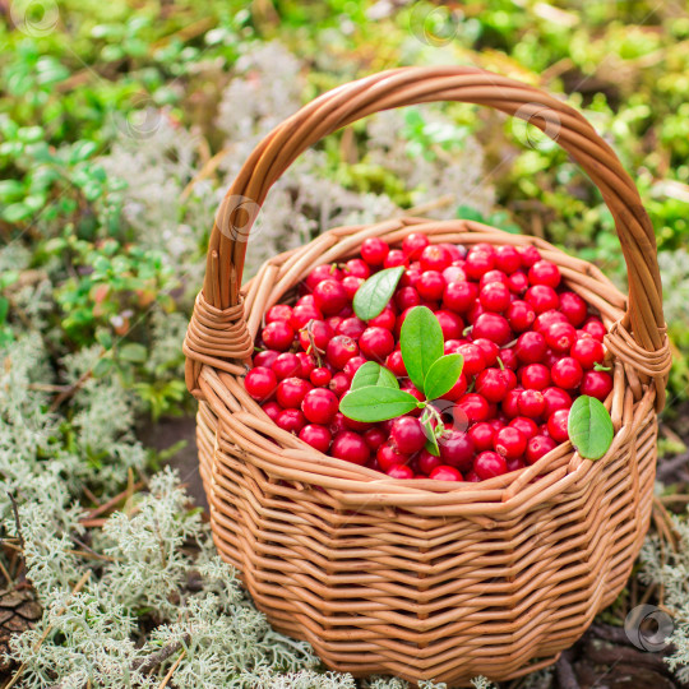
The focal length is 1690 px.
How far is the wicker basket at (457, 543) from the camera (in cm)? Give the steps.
Opposite edges: (430, 65), (430, 680)
Physical span ≈ 17.8 cm
Apparent span = 680 − 65 = 615 px
Distance = focal length × physical span / apparent span = 1690 × 17.8 / 615 = 48.9 cm
